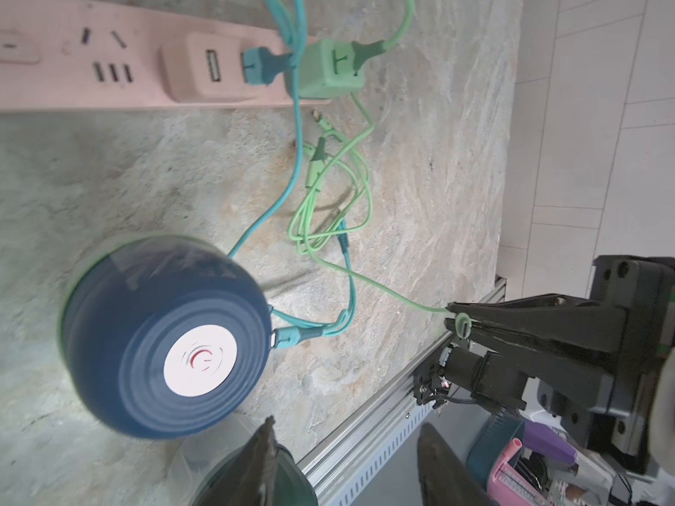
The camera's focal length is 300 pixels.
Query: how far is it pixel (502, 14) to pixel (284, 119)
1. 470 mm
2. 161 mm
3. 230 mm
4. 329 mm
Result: 1
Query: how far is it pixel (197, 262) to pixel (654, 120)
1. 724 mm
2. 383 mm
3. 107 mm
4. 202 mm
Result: 1
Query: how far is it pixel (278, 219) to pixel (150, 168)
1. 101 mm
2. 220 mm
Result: 1
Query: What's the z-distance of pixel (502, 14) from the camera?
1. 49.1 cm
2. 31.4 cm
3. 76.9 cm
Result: 1
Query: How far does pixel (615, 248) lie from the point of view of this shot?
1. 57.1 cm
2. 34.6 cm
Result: 1
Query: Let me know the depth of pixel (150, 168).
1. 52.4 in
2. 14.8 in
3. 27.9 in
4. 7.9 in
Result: 4
